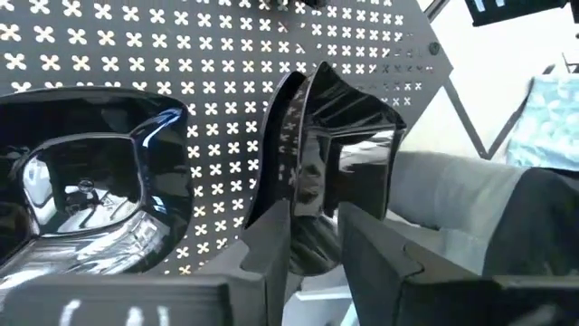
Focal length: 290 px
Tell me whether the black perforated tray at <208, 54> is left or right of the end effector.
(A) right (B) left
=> B
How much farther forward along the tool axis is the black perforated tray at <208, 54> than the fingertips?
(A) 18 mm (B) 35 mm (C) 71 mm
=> C
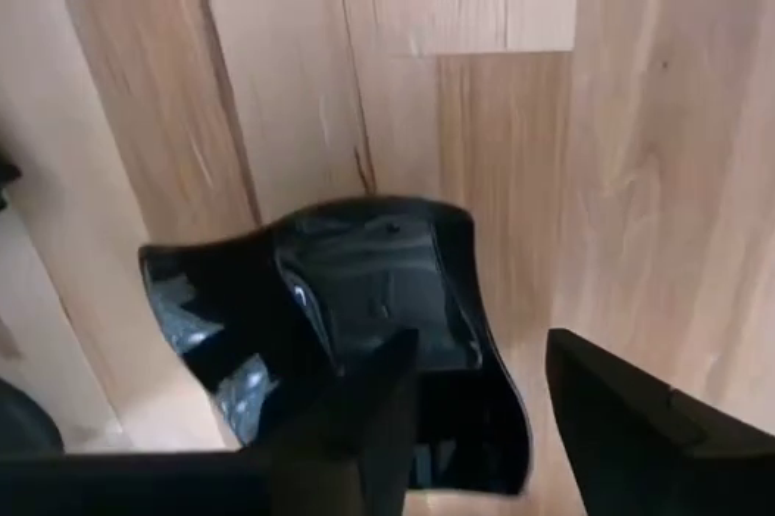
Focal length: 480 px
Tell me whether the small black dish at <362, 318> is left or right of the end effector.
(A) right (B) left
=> B
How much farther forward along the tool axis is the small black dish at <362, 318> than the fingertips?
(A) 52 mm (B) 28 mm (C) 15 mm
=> C
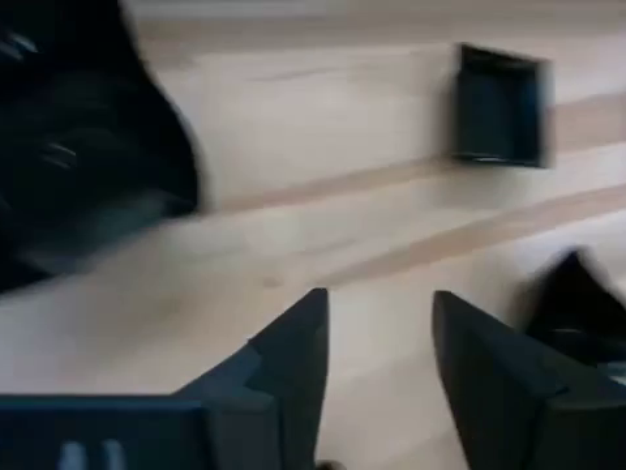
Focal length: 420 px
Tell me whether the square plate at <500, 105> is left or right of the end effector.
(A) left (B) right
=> B
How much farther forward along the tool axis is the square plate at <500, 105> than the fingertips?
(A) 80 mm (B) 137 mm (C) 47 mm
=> B
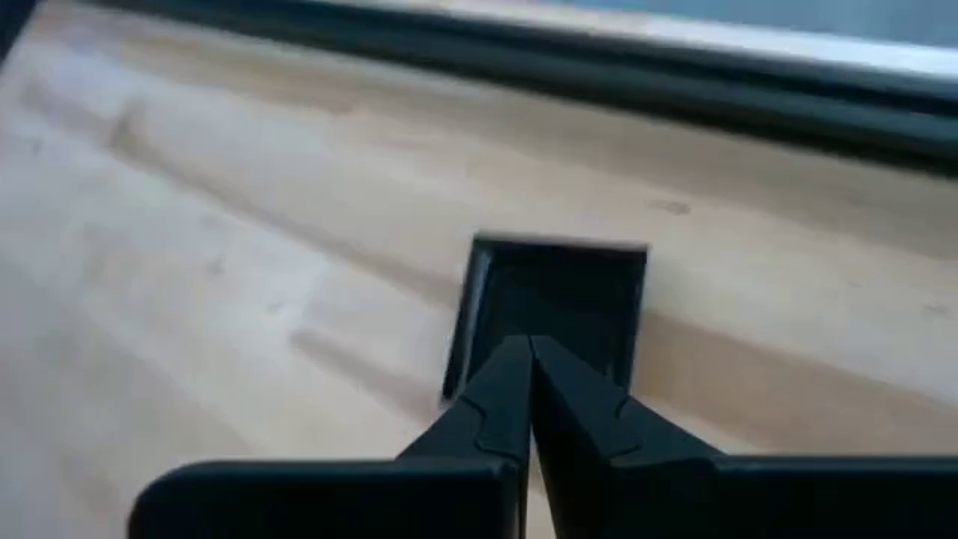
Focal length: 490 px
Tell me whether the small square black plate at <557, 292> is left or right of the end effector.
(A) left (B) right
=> B
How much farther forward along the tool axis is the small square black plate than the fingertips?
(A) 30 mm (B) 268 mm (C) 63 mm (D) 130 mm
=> C
